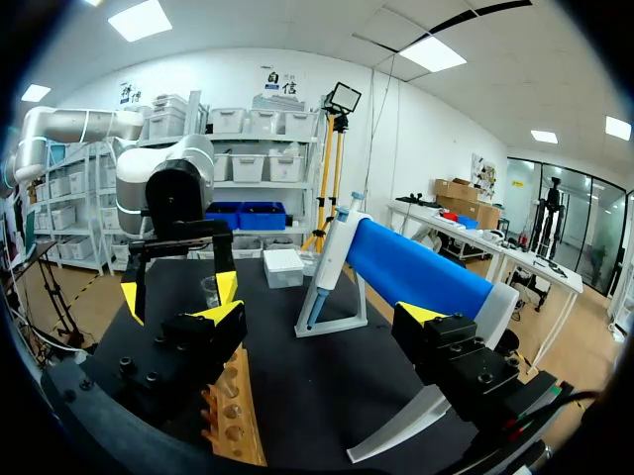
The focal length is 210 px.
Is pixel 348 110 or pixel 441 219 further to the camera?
pixel 441 219

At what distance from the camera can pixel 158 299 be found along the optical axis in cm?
41.5

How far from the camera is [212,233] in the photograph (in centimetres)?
21.5

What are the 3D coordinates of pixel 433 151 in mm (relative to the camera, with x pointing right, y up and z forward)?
(1779, 1268, 2809)

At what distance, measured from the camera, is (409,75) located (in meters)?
2.118

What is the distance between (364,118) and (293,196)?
53.18 inches

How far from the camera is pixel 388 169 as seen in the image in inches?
105.04

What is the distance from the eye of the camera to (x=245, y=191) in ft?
7.175

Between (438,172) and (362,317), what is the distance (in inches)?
130.62

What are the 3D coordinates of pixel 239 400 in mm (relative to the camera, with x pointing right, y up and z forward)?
(-96, -197, 170)

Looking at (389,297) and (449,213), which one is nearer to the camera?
(389,297)

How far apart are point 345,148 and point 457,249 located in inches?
85.63

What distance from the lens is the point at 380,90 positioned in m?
2.282

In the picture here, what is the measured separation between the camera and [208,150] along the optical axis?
1.115ft

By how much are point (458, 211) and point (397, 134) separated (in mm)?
1436

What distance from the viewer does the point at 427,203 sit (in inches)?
83.26

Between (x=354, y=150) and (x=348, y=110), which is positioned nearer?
(x=348, y=110)
